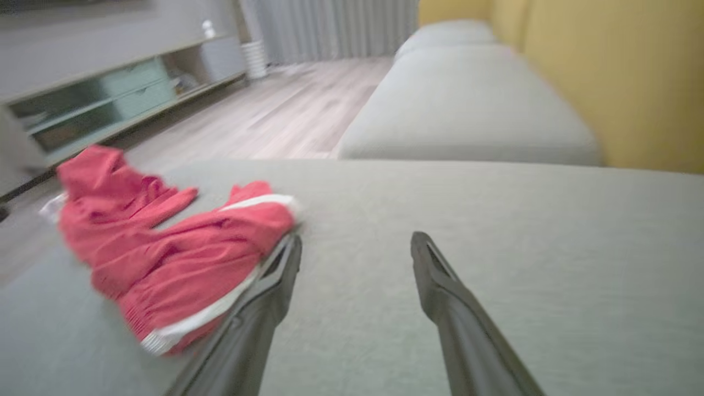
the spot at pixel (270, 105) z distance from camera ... 218.9 cm
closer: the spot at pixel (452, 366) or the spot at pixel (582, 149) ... the spot at pixel (452, 366)
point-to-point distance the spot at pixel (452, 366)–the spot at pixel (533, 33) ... 149.6 cm
